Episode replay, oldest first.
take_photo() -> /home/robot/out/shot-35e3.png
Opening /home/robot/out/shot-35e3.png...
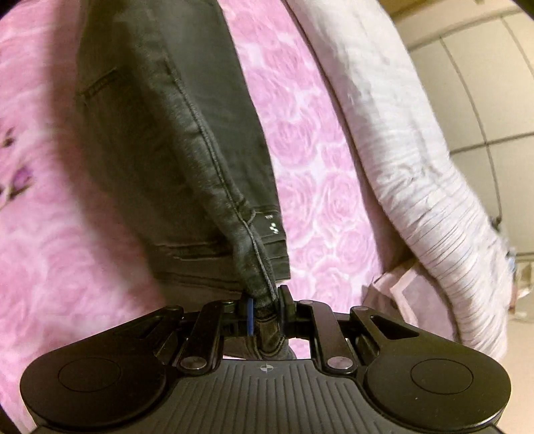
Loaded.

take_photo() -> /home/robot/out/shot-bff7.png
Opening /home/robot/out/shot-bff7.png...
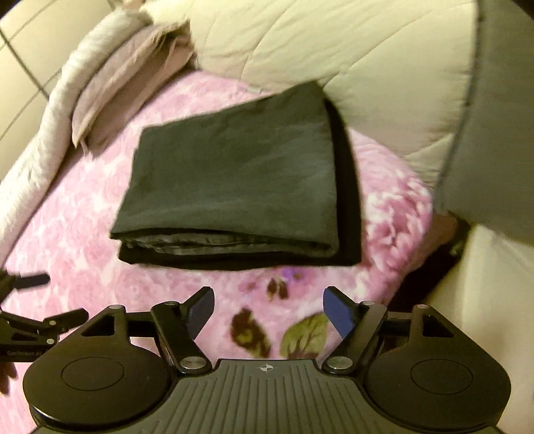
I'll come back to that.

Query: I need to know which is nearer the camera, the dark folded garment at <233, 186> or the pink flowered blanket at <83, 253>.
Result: dark folded garment
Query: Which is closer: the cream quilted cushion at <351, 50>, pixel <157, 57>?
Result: cream quilted cushion at <351, 50>
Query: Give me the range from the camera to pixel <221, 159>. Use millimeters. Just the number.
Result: 328
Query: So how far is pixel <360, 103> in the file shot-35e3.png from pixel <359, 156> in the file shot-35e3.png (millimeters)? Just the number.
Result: 133
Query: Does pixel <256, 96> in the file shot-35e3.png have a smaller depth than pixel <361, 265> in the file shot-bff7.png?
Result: No
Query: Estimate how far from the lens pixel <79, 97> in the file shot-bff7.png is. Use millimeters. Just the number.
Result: 499
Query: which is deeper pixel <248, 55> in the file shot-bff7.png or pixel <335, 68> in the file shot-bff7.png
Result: pixel <248, 55> in the file shot-bff7.png
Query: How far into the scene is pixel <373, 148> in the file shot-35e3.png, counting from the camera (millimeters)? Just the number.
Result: 492
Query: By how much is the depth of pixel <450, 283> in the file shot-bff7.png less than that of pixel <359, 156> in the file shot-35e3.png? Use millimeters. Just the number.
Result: 298
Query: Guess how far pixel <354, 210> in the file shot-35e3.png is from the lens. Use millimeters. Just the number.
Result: 538
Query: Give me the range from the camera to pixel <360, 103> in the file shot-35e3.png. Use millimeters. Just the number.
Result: 474
